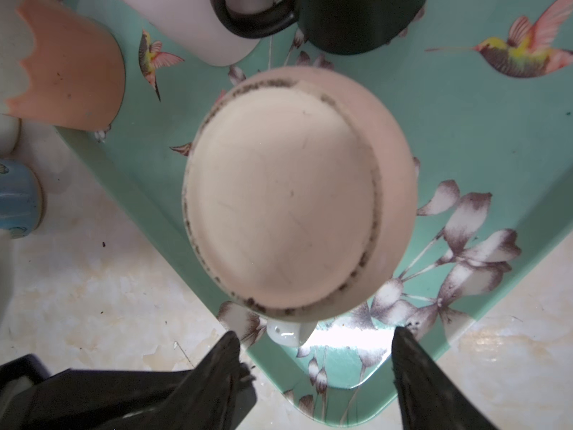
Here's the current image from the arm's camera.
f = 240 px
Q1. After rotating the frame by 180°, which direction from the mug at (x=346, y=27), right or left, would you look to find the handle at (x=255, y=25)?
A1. right

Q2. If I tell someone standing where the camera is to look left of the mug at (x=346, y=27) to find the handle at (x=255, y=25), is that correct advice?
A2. yes

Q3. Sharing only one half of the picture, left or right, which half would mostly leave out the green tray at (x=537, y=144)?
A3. left

